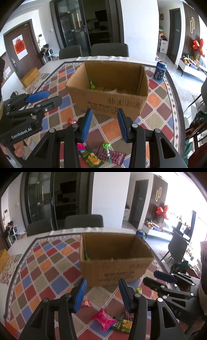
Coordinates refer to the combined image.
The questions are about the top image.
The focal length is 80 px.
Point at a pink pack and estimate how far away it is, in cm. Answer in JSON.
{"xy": [81, 147], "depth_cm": 19.8}
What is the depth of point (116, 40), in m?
1.361
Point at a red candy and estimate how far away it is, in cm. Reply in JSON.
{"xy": [71, 121], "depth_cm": 27.7}
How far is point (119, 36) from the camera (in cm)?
122.1
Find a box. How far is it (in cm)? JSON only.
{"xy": [110, 93], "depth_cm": 17.8}
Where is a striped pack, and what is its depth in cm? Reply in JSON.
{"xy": [112, 155], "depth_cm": 18.5}
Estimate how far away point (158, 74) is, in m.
0.369
